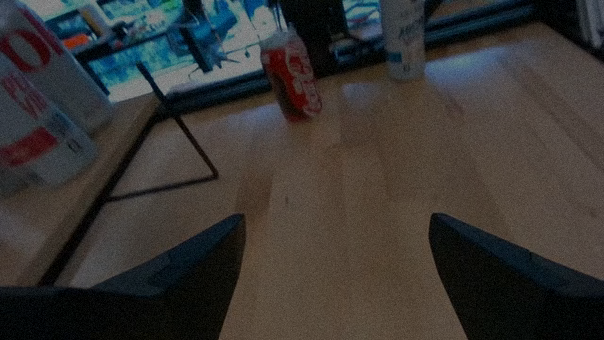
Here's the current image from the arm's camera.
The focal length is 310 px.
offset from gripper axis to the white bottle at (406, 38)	Right by 12.8 cm / up by 8.6 cm
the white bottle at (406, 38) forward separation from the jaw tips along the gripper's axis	36.1 cm
